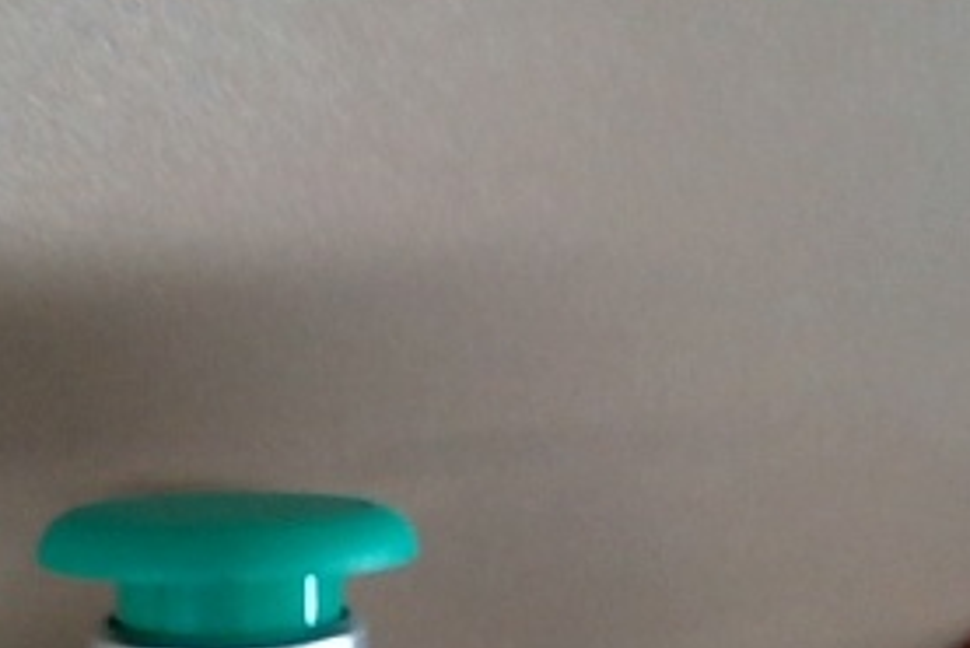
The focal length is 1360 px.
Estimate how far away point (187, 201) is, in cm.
18.3
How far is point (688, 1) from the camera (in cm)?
19.2
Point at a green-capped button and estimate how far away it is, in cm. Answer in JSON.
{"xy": [218, 572], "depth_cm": 12.9}
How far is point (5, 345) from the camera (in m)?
0.18
